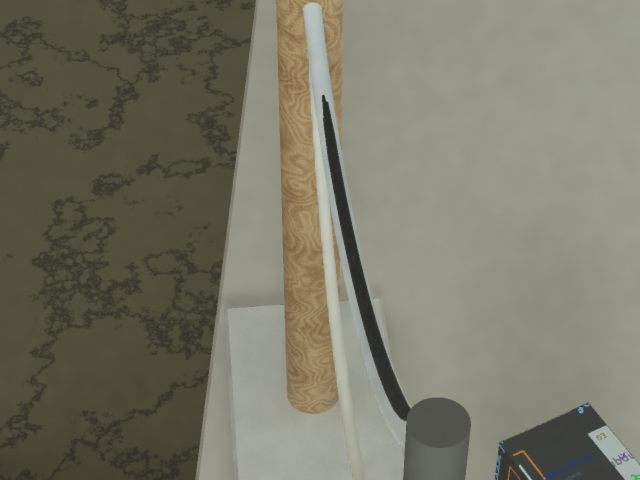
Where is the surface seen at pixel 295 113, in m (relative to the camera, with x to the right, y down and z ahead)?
(-0.010, -0.052, 0.658)

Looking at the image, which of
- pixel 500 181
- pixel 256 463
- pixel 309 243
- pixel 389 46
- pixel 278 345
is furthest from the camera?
pixel 389 46

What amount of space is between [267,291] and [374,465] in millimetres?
143

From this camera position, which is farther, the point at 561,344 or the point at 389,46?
the point at 389,46

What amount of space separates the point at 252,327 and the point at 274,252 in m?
0.074

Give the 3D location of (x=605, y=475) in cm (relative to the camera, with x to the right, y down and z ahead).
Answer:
(10.0, 8.3, 55.9)

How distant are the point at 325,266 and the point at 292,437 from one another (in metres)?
0.194

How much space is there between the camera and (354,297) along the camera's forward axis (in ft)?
1.562

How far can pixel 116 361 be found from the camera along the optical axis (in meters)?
1.795

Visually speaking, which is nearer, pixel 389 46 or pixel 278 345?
pixel 278 345

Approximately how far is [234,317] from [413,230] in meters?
0.129

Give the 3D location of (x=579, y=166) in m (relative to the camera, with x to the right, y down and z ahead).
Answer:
(0.154, -0.044, 0.948)

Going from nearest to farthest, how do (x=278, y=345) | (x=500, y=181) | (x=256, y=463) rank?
(x=256, y=463) → (x=278, y=345) → (x=500, y=181)

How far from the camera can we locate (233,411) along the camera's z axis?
79.8cm

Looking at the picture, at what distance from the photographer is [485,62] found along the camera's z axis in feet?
3.338

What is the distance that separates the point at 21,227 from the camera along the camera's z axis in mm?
1947

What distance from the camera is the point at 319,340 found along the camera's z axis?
2.485 ft

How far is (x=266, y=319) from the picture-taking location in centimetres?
84.1

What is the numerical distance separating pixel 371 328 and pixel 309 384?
0.338 m

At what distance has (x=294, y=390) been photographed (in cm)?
78.9

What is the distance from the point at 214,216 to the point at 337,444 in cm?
119.1

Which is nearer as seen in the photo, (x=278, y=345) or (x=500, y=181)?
(x=278, y=345)

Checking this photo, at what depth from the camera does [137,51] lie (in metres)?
2.187
